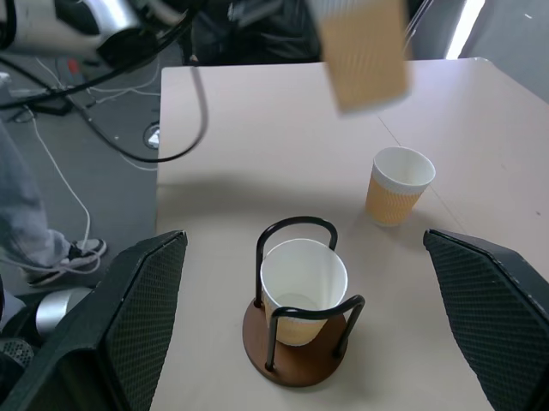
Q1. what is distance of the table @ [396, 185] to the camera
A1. 38.7 cm.

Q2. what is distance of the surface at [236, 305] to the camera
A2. 35.3 cm.

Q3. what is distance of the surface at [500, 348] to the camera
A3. 7.0 cm.

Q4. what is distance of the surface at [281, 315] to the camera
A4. 23.0 cm.

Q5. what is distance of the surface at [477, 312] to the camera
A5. 7.8 cm.

